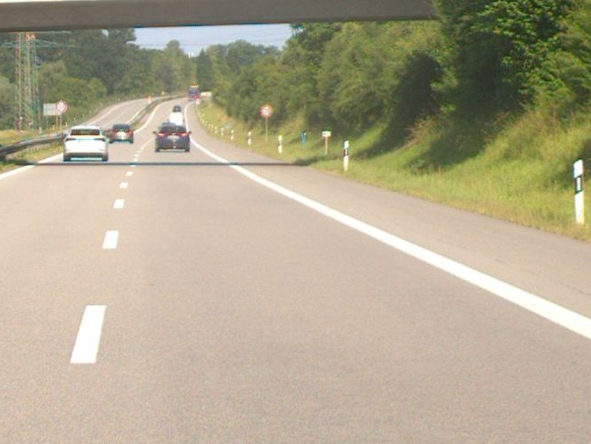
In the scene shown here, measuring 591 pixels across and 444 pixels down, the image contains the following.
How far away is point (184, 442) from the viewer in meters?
14.4

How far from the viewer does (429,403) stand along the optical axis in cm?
1622

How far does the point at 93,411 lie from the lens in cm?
1596

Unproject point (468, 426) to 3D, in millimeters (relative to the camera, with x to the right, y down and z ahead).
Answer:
(852, 1003, 15173)

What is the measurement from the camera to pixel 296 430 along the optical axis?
1503 cm

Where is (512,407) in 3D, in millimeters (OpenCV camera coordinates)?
(1145, 969, 16209)

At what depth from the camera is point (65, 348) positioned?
65.3 ft

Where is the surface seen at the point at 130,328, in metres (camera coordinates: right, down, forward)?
(-1.18, 0.76, 21.96)

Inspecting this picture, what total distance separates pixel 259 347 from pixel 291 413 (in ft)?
13.8

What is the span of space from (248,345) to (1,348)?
1686 millimetres

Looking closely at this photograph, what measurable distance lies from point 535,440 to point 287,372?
4.06 metres

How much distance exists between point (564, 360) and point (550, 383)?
1.73 meters

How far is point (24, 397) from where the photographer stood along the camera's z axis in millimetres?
16686

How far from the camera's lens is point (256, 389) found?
56.3ft

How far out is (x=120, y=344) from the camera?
67.5 feet

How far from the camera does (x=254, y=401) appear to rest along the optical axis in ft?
53.9
